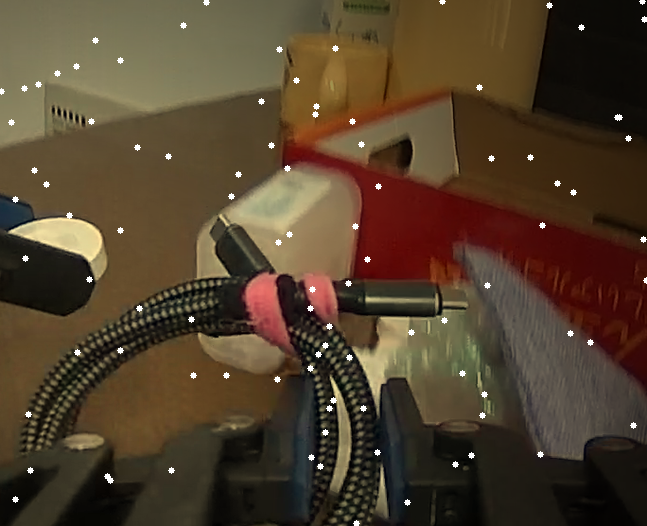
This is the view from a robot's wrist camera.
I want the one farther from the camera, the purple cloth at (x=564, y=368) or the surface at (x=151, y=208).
the surface at (x=151, y=208)
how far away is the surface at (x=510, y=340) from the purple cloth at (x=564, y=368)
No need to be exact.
~24 millimetres
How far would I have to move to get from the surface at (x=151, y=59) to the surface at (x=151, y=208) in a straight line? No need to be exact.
~829 millimetres
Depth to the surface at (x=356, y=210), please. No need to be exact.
~332 millimetres
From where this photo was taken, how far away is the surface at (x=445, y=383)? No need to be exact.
~214 millimetres
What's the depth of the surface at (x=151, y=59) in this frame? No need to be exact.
~1178 millimetres
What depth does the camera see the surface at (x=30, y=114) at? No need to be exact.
~1456 millimetres
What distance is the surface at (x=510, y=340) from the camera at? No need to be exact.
~187 millimetres
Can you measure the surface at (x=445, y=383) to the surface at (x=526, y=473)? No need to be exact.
~131 millimetres
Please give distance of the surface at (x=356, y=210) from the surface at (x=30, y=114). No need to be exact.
~1343 millimetres
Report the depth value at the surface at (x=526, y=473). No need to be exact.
~85 millimetres
